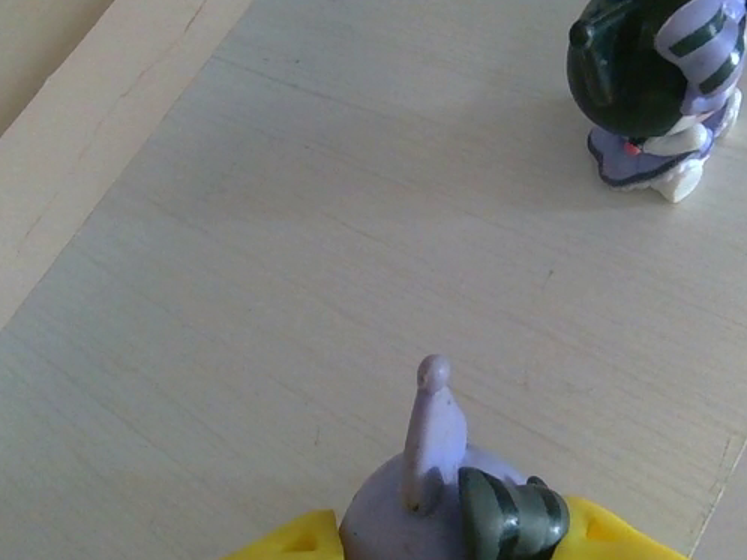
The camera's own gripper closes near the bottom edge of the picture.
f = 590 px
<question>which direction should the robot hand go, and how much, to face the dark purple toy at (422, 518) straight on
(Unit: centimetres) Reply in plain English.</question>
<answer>Centering the claw on the dark purple toy at (422, 518) means moving it 0.3 centimeters left and 1.6 centimeters up.</answer>
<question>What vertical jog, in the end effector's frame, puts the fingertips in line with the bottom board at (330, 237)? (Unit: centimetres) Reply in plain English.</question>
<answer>The gripper's vertical error to the bottom board at (330, 237), expressed in its own frame, is 2.4 centimeters up.</answer>
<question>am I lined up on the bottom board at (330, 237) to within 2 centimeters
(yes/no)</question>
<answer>no</answer>
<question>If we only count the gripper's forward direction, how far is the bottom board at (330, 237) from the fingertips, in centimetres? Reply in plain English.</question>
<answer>The approach depth from the fingertips to the bottom board at (330, 237) is about 8.8 centimeters.</answer>
